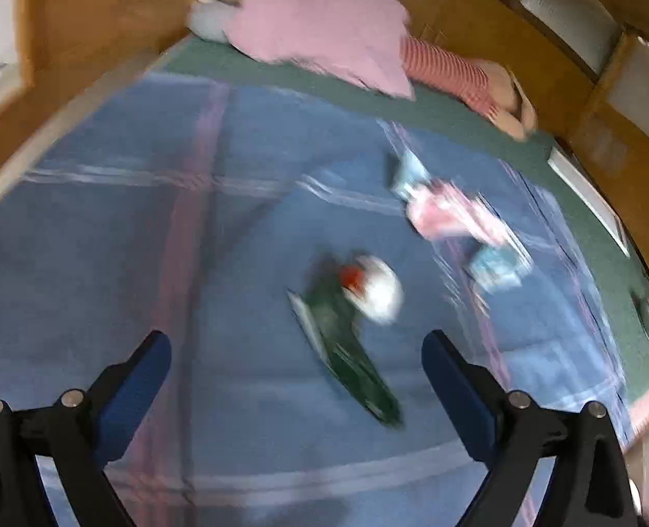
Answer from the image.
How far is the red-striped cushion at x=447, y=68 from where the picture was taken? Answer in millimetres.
833 mm

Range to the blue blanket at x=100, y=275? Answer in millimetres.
222 mm

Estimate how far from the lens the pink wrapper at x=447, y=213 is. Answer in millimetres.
379 mm

